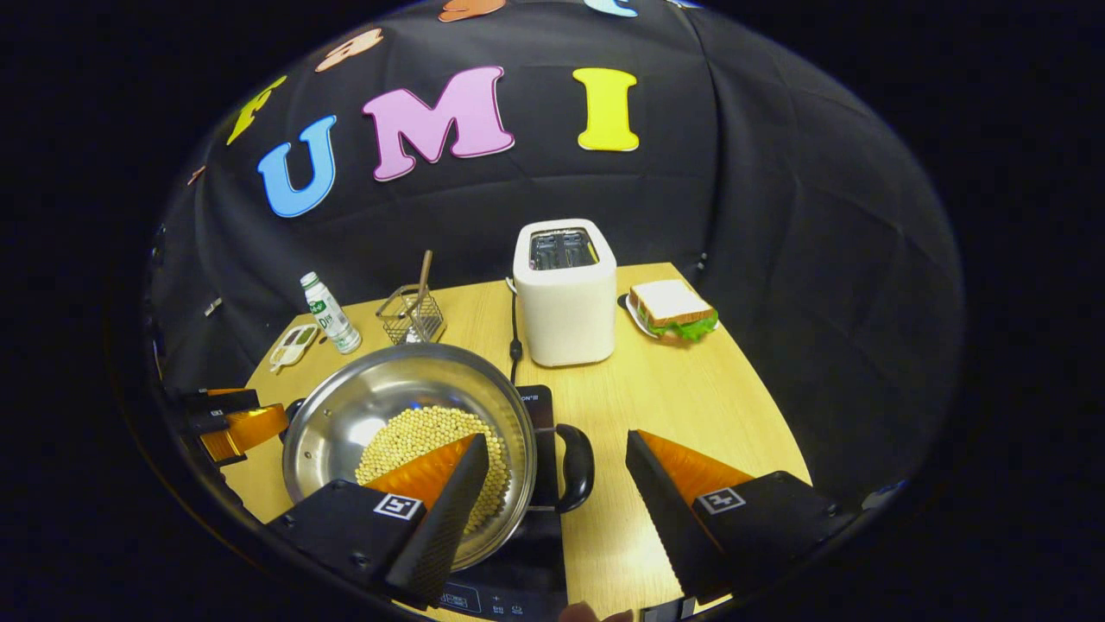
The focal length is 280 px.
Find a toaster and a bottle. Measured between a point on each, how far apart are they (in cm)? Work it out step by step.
Toaster: at (562, 326), depth ≈ 34.9 cm
Bottle: at (331, 318), depth ≈ 43.4 cm
Difference across the image ≈ 46.3 cm
Depth difference = 43.4 - 34.9 = 8.5 cm
Distance = √(difference across the image² + depth difference²) = √(46.3² + 8.5²) = 47.1 cm
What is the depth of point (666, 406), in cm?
32.1
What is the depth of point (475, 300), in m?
0.601
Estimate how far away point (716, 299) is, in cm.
87.4
